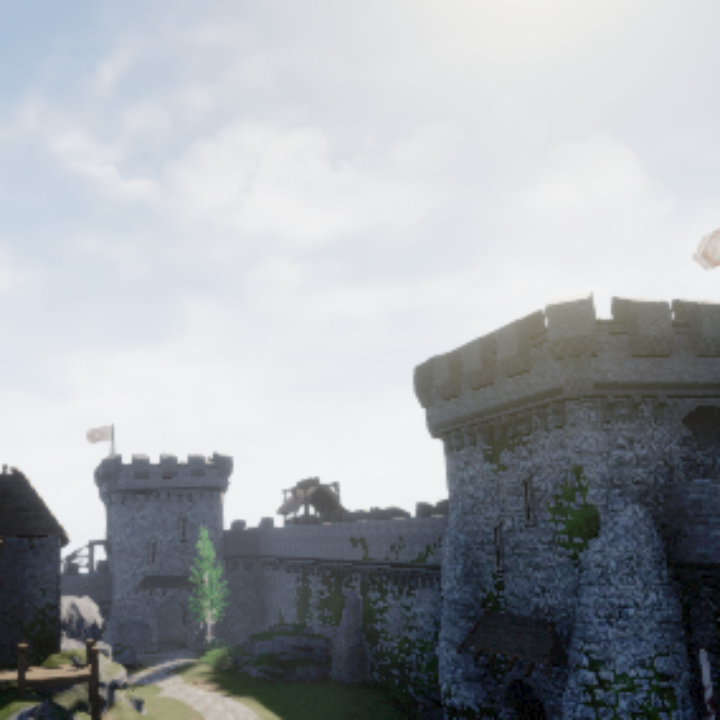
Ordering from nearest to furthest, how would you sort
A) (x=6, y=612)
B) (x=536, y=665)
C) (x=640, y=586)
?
(x=640, y=586) → (x=536, y=665) → (x=6, y=612)

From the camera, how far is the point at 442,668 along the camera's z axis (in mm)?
33922

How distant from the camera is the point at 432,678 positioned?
133ft

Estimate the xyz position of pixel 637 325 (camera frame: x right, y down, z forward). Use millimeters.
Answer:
(8933, -969, 28310)

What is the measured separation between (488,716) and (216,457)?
150 feet

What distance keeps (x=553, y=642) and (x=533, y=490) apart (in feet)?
17.5

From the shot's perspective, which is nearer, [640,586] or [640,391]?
[640,586]

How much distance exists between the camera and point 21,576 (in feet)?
121

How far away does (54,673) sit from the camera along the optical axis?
108 ft

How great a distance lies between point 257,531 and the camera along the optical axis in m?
75.7

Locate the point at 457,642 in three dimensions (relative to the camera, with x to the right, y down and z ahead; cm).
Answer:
(385, 1183, 3363)

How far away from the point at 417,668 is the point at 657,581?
22.3 meters

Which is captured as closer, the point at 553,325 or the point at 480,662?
the point at 553,325

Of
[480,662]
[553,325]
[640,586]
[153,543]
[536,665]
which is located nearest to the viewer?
[640,586]

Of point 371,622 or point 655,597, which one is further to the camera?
point 371,622

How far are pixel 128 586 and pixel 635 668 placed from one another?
52.9 meters

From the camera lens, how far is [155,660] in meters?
61.8

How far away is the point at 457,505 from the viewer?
35.4 m

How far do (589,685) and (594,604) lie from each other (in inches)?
98.9

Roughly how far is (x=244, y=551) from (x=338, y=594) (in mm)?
20845

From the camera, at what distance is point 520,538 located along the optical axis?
30941mm

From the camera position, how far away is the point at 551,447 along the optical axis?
96.5ft

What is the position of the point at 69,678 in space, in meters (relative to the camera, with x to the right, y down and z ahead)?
(-12.10, 13.30, 31.64)
